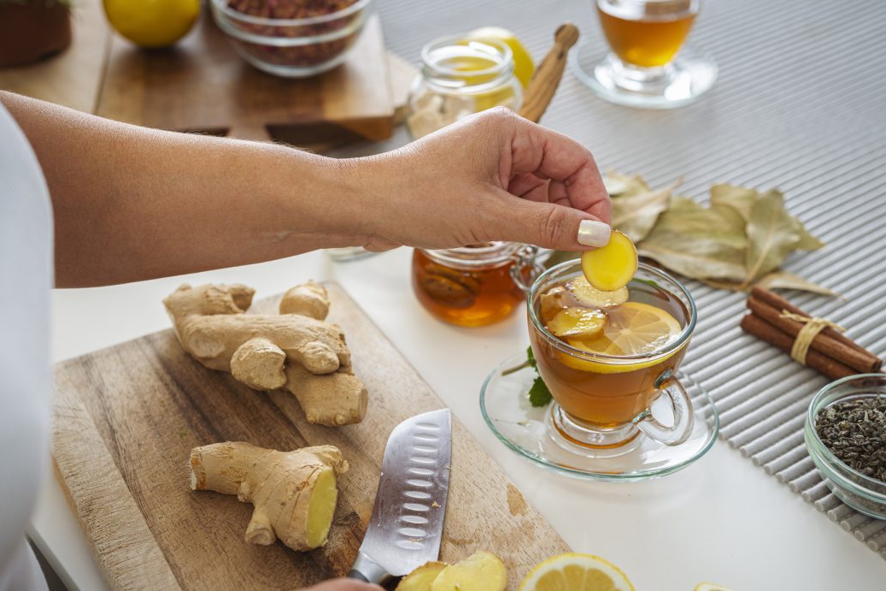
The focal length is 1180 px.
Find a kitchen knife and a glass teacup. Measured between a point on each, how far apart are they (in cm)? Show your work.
Kitchen knife: pixel (407, 500), depth ≈ 65.9 cm
Glass teacup: pixel (615, 378), depth ≈ 64.7 cm
Difference across the image ≈ 13.3 cm
Depth difference = 65.9 - 64.7 = 1.2 cm
Distance = √(difference across the image² + depth difference²) = √(13.3² + 1.2²) = 13.4 cm
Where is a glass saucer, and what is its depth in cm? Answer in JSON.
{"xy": [584, 460], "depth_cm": 69.8}
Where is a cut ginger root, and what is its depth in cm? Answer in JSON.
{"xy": [272, 345], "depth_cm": 71.6}
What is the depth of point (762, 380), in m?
0.751
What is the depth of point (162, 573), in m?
0.631
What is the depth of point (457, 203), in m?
0.687
